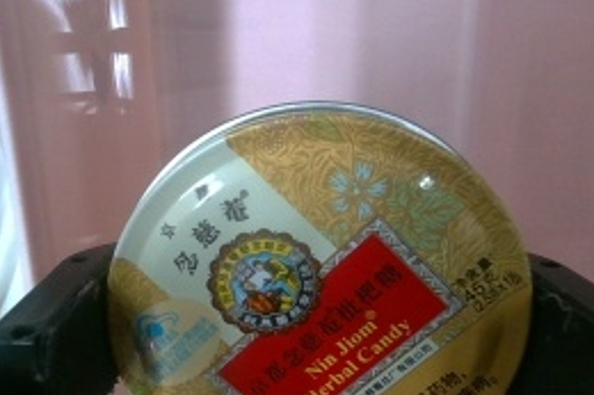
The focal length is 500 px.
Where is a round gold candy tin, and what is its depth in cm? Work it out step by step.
Pixel: (320, 284)
Edges: (110, 297), (528, 297)
Size in pixels = 528 - 110 = 418 px
Physical size: about 7.0 cm
Depth = focal length * physical size / size in pixels = 500 * 7.0 / 418 = 8.4 cm
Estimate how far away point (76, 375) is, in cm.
7.6
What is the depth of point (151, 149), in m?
0.234
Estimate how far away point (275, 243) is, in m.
0.079
